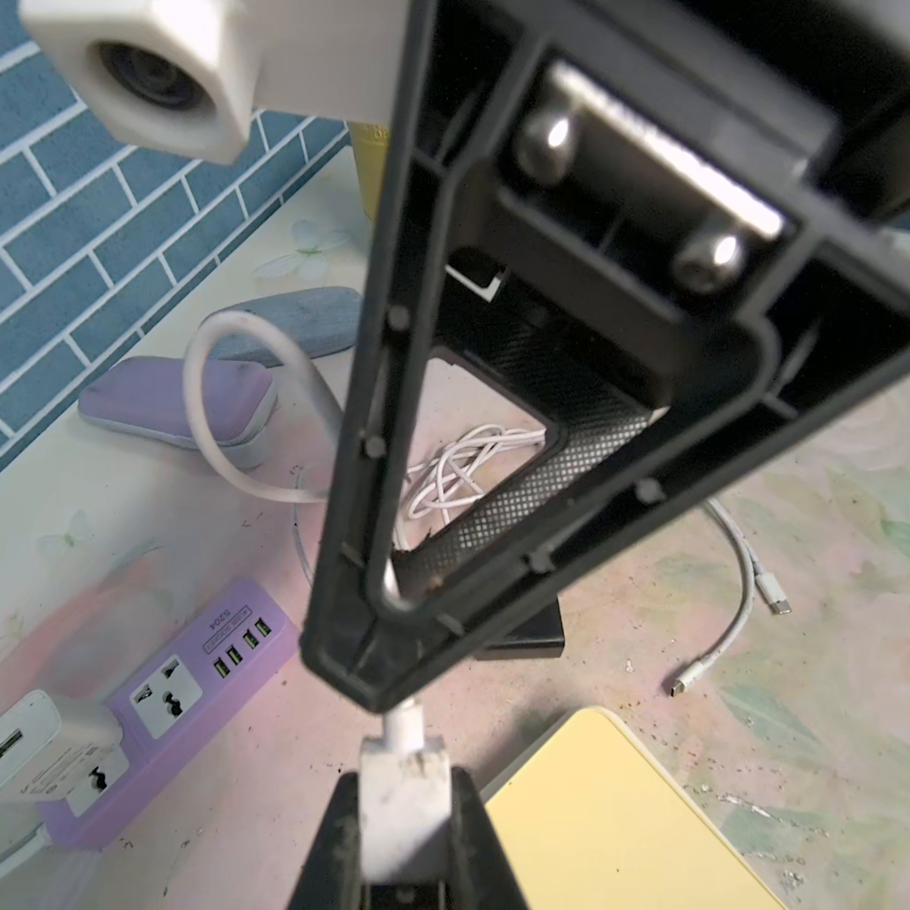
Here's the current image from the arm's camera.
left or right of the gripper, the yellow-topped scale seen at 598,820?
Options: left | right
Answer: right
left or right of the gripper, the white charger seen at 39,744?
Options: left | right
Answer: left
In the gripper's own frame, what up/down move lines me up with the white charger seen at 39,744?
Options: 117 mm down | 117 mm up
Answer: 117 mm down
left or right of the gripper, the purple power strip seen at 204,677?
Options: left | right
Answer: left
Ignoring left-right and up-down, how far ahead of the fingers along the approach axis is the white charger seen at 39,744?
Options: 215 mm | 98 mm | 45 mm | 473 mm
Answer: 98 mm
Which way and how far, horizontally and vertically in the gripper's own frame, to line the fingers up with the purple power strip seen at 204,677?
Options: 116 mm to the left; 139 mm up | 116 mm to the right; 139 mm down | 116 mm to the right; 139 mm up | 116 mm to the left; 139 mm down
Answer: 116 mm to the left; 139 mm down
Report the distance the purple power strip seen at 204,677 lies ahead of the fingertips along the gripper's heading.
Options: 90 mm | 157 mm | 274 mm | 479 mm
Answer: 157 mm
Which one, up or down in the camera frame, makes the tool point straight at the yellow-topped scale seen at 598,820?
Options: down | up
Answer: down
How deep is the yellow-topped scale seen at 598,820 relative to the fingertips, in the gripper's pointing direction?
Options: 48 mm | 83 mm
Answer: 83 mm
